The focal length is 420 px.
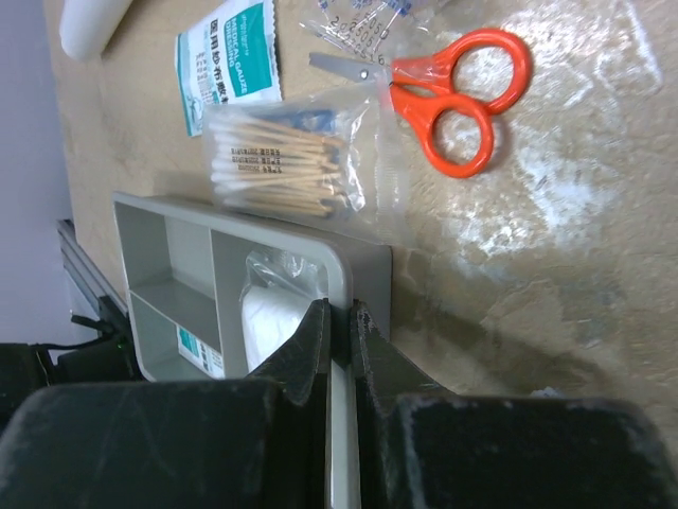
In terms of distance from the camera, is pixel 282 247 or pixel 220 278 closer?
pixel 282 247

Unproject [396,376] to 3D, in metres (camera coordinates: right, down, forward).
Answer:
(0.010, 0.022, 0.080)

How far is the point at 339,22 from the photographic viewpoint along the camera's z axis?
156 millimetres

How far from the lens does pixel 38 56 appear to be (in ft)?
1.657

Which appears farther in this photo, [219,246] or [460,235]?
[219,246]

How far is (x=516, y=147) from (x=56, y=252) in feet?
2.255

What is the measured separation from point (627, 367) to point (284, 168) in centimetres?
15.6

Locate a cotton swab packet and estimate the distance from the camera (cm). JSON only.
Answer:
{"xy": [280, 163], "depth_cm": 20.0}

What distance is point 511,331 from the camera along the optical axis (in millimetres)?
132

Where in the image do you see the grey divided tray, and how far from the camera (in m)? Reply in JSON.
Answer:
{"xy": [265, 227], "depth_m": 0.159}

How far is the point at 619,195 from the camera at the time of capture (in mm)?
104

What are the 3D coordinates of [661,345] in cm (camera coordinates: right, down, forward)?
(7.9, 2.1, 10.4)

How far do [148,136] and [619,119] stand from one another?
0.304 m

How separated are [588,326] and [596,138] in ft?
0.166

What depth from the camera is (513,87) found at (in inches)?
4.50

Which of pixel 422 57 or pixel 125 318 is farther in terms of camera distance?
pixel 125 318

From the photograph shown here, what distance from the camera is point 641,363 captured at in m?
0.108

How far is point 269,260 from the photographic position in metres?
0.196

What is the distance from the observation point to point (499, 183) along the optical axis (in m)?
0.125
